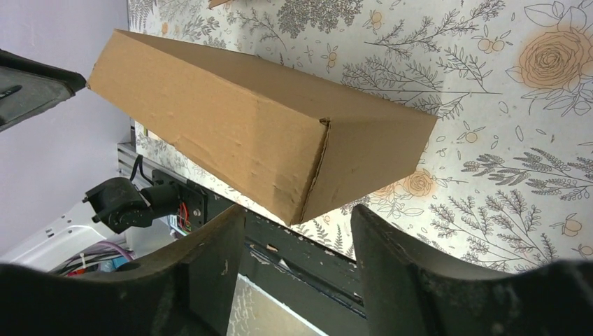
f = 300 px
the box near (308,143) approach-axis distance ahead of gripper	1 inch
